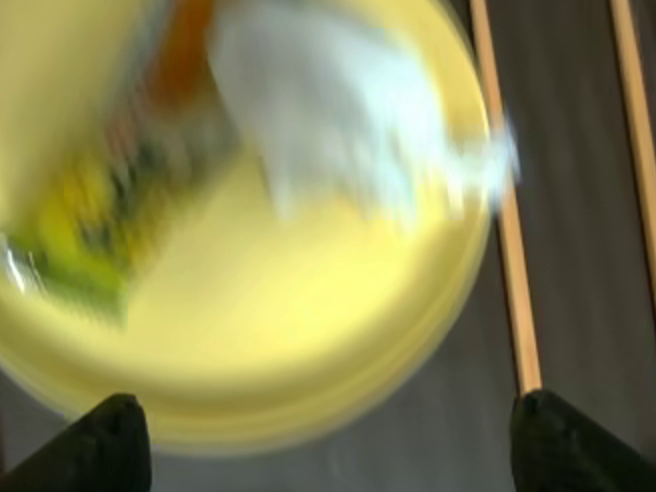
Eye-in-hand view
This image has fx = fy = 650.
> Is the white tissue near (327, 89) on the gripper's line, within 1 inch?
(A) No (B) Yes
(B) Yes
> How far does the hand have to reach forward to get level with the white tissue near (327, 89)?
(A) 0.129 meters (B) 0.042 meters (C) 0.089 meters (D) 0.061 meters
(A) 0.129 meters
